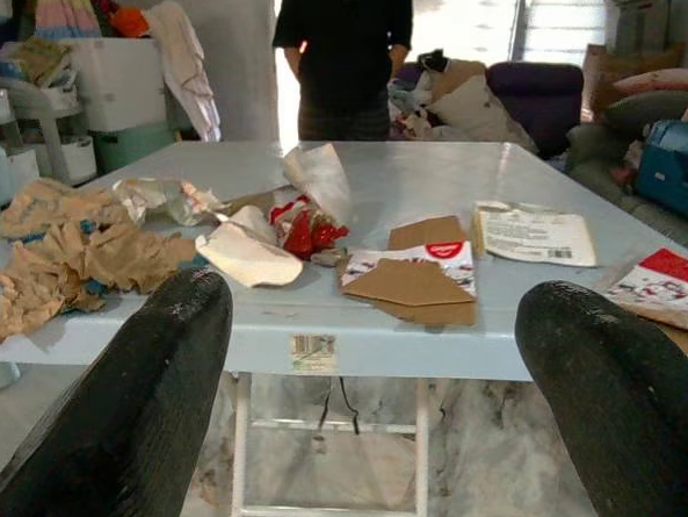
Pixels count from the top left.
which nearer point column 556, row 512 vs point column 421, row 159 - point column 421, row 159
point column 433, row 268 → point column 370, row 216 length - 7.1 in
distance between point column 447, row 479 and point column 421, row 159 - 28.5 in
